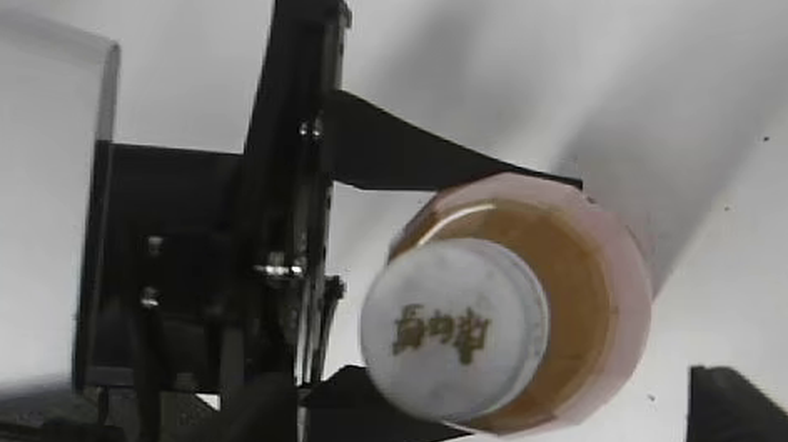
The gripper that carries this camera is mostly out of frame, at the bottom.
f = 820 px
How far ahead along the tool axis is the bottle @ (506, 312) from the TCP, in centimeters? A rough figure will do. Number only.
2
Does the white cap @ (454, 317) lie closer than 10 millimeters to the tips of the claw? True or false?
False.
